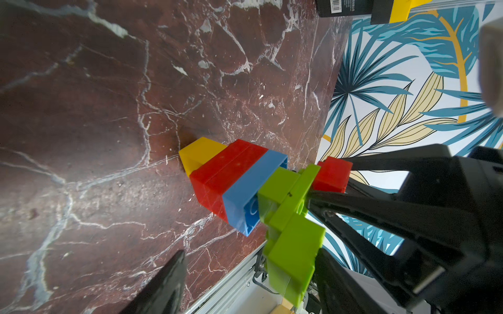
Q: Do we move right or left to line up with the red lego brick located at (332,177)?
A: The answer is right.
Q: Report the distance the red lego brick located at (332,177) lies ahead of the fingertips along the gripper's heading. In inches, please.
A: Estimated 2.0 inches.
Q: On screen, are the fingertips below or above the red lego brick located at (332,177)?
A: The fingertips appear below the red lego brick located at (332,177) in the photo.
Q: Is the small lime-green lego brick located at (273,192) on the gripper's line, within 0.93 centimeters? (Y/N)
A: N.
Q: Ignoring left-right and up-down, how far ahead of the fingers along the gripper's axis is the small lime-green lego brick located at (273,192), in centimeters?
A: 3.6 centimeters.
